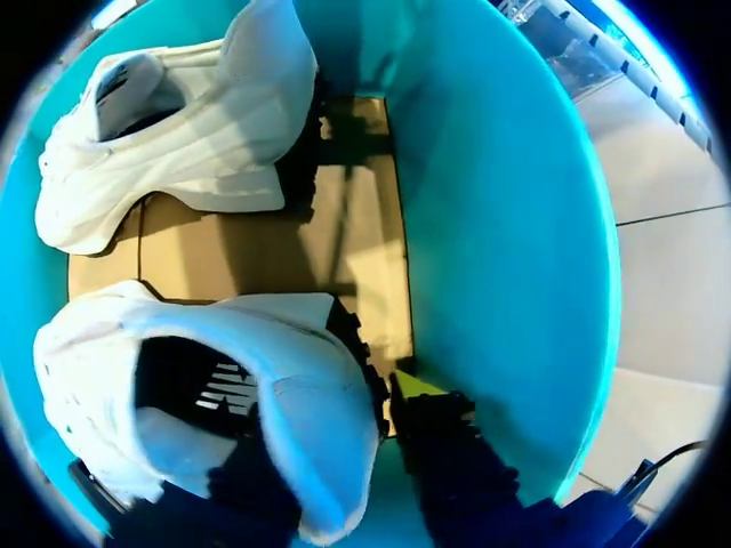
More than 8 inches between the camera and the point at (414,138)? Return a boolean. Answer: False
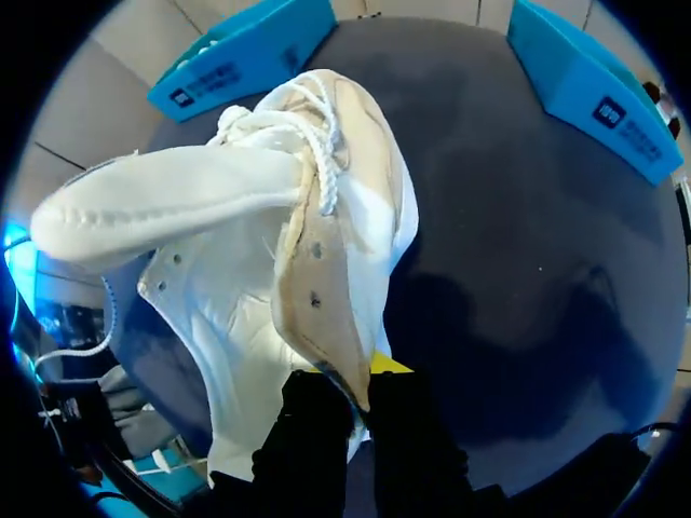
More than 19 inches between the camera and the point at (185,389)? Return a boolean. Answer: False
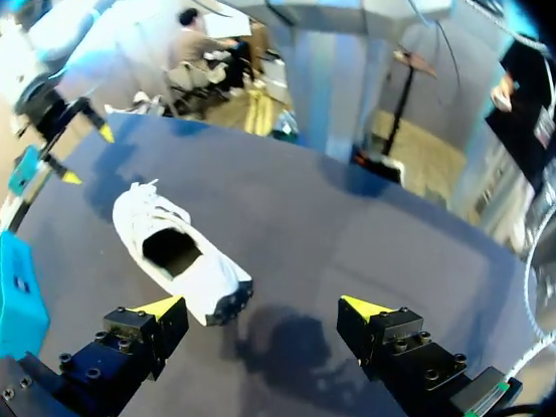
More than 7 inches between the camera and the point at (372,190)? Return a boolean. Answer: True
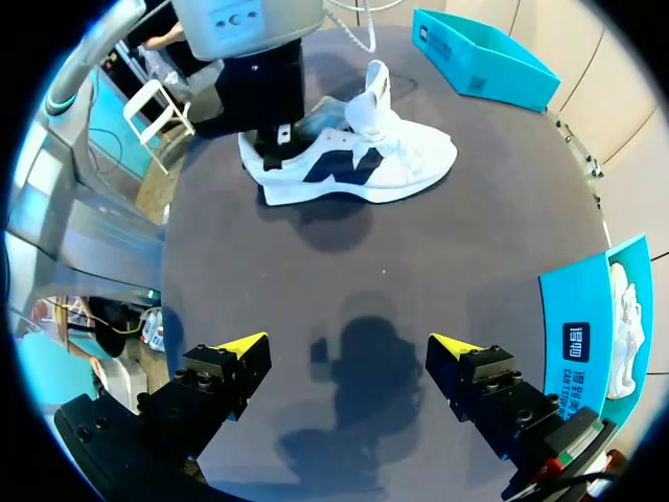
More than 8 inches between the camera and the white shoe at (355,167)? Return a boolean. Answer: True
